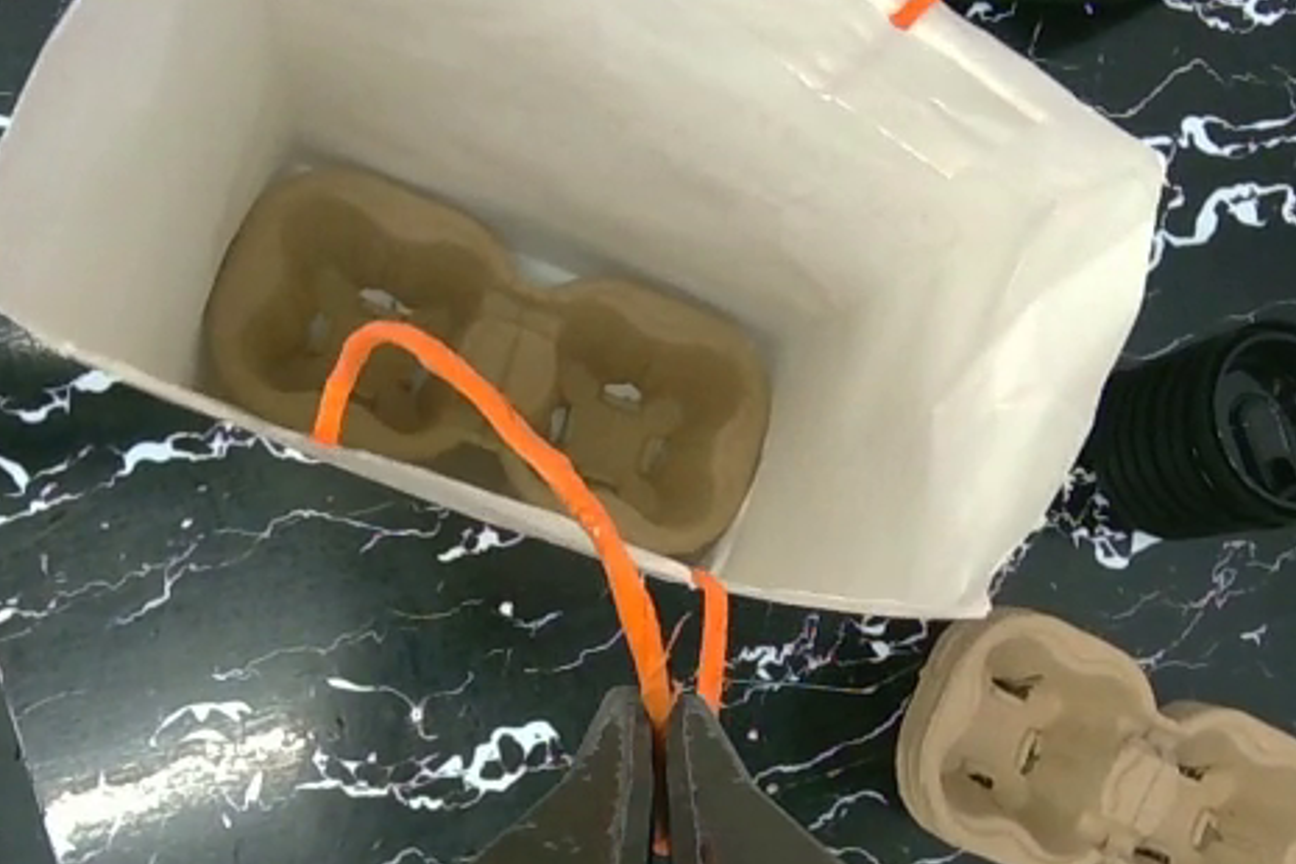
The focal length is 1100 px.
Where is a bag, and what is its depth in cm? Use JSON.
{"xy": [650, 85], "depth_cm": 29.1}
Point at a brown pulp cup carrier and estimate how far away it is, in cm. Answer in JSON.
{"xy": [1040, 762], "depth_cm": 50.5}
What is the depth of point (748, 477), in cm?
44.6
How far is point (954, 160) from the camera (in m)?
0.270
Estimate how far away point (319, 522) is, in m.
0.451
